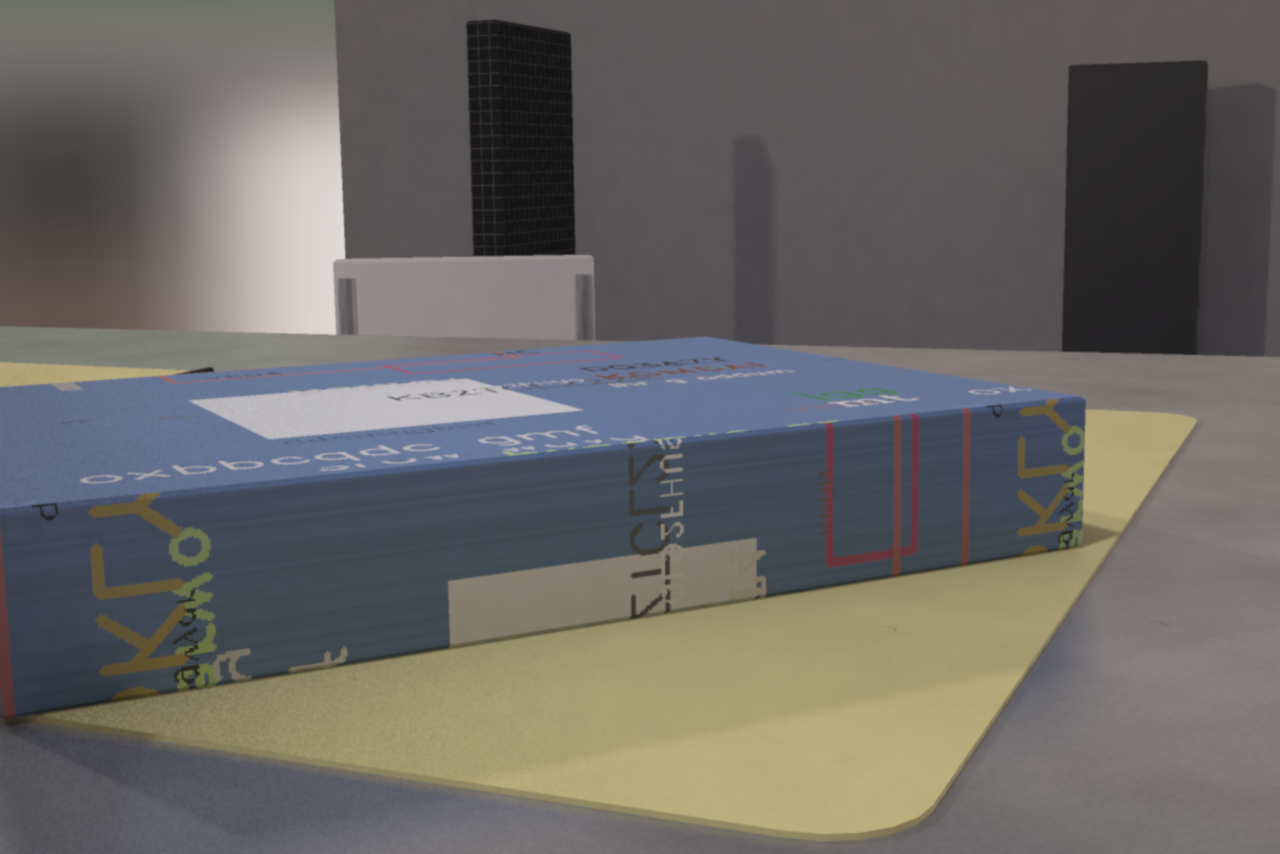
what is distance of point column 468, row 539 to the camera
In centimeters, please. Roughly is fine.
~28 cm.
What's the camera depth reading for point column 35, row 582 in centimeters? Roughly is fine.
~25 cm.
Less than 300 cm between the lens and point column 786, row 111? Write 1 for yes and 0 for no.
0
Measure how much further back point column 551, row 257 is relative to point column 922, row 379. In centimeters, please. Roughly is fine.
~231 cm.
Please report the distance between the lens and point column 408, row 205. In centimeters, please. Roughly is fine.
~585 cm.
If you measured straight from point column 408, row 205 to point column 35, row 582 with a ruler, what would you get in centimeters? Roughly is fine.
~571 cm.
